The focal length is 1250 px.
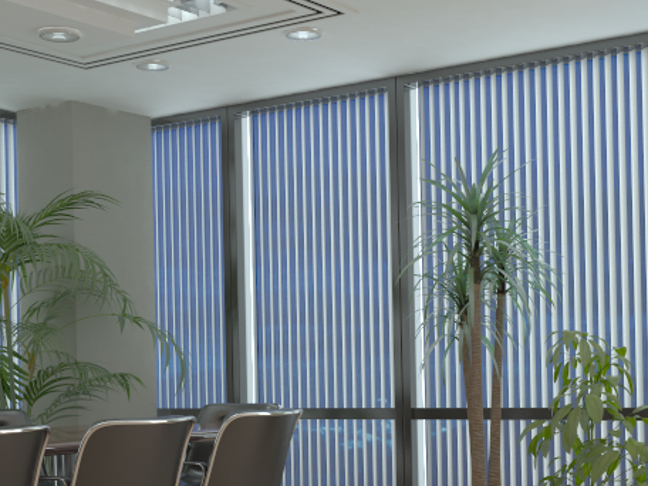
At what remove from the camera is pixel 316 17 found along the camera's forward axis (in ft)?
23.6

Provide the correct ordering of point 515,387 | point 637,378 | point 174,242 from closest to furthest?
point 637,378 → point 515,387 → point 174,242

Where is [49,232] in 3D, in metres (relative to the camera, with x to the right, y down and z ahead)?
(-2.01, -0.07, 9.41)

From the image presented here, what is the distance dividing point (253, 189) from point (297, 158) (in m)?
0.43

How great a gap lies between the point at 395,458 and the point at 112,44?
327 centimetres

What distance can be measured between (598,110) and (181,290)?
3.70 meters

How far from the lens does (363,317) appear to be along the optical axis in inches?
346

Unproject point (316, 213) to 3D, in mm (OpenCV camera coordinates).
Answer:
(-52, -205, 9193)

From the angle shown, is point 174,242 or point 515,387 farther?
point 174,242

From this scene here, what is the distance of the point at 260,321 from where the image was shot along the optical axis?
944cm

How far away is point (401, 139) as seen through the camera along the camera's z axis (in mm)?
8597

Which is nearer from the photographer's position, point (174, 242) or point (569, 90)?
point (569, 90)

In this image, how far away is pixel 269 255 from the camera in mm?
9436

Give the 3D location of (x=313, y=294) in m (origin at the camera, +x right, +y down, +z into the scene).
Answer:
(-0.07, 0.38, 9.16)

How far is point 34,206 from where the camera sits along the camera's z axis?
9.52 metres

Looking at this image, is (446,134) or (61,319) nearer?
(446,134)

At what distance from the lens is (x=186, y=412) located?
31.7 ft

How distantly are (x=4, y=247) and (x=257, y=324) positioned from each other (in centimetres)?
196

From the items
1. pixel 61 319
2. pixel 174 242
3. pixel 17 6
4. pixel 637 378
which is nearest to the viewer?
pixel 17 6

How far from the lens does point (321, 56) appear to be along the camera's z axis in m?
8.12

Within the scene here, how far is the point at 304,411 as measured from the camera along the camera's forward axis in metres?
8.96

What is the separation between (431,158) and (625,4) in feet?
6.50

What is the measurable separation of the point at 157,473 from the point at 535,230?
3.10 m
